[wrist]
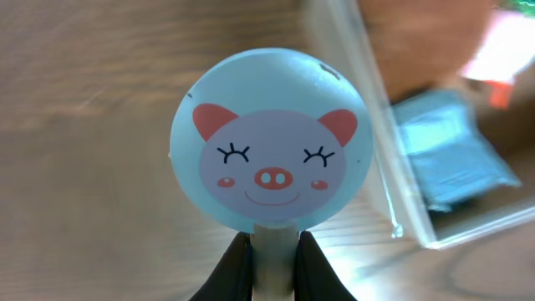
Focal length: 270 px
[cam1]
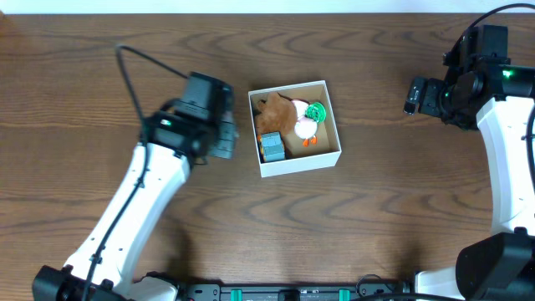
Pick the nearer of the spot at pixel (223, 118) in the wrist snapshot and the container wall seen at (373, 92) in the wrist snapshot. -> the spot at pixel (223, 118) in the wrist snapshot
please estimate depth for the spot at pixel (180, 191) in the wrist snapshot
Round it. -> 26cm
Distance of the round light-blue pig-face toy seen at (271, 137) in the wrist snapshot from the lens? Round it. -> 7cm
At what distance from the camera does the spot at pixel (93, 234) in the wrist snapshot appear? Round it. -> 26cm
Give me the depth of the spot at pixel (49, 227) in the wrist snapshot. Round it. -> 27cm
